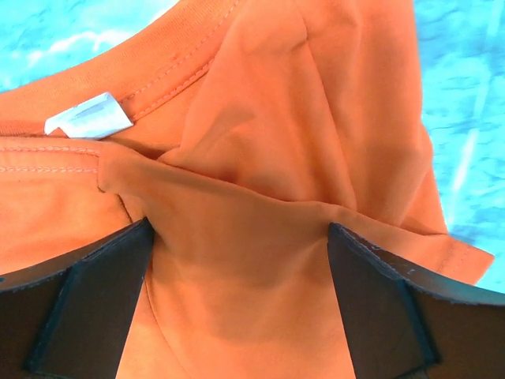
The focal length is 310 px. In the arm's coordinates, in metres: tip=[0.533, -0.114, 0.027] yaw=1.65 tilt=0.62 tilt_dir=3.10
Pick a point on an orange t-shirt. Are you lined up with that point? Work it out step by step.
Orange t-shirt: pixel (274, 110)
Going straight down, the gripper lands at: (239, 228)
Gap right in the image ≈ 0.015 m
Gap up in the image ≈ 0.055 m
Image right, in the arm's axes = (cos(yaw), sin(yaw)) = (cos(1.65), sin(1.65)) = (-0.079, 0.997)
Image up, in the arm's axes = (-sin(yaw), cos(yaw)) = (-0.997, -0.079)
Move = gap right × image right + gap up × image up = 0.015 × (-0.079, 0.997) + 0.055 × (-0.997, -0.079) = (-0.056, 0.011) m
Goal = tip + move = (0.533, -0.114) + (-0.056, 0.011) = (0.477, -0.103) m
Length of the move = √((-0.056)² + 0.011²) = 0.057 m
Lined up (within 0.02 m)? 0.057 ≥ 0.02, so no
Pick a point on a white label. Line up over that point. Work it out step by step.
White label: pixel (99, 118)
Going straight down, the gripper lands at: (239, 228)
Gap right in the image ≈ -0.059 m
Gap up in the image ≈ 0.052 m
Image right, in the arm's axes = (cos(yaw), sin(yaw)) = (cos(1.65), sin(1.65)) = (-0.079, 0.997)
Image up, in the arm's axes = (-sin(yaw), cos(yaw)) = (-0.997, -0.079)
Move = gap right × image right + gap up × image up = -0.059 × (-0.079, 0.997) + 0.052 × (-0.997, -0.079) = (-0.047, -0.063) m
Goal = tip + move = (0.533, -0.114) + (-0.047, -0.063) = (0.486, -0.177) m
Length of the move = √((-0.047)² + (-0.063)²) = 0.079 m
Lined up before moving (within 0.02 m)? 0.079 ≥ 0.02, so no
